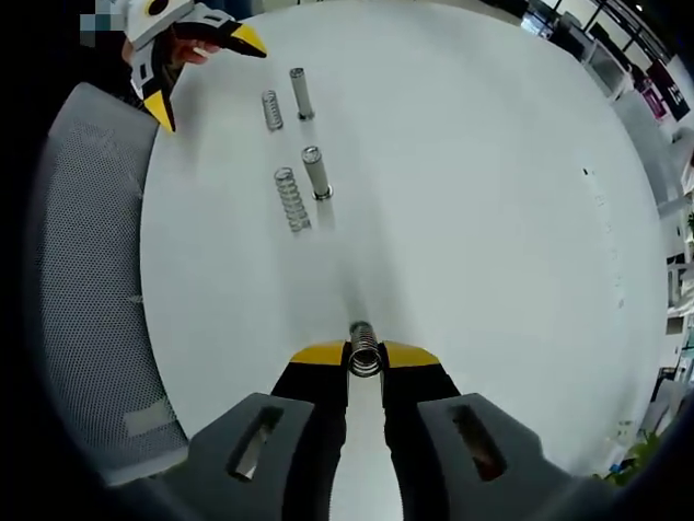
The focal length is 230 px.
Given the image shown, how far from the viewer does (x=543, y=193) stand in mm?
183

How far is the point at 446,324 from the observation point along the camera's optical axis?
0.159 m

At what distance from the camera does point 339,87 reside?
0.205 meters

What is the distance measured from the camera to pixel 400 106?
0.654 ft

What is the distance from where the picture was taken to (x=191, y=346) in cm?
15.5

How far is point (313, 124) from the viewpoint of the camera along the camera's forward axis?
19.4 centimetres

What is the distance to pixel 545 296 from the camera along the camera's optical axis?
0.528 feet

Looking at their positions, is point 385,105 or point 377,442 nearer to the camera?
point 377,442

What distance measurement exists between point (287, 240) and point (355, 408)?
13.7cm

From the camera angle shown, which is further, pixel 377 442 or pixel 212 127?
pixel 212 127

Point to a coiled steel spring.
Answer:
(365, 350)

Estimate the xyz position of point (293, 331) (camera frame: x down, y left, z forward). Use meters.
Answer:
(0.051, 0.038, 0.159)

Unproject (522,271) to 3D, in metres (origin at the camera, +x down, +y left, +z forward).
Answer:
(0.012, -0.158, 0.166)

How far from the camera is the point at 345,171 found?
0.183 meters

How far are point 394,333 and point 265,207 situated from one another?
0.139 meters

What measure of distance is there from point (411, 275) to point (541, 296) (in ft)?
0.455

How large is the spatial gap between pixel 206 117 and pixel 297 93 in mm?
138

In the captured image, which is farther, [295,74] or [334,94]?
[334,94]
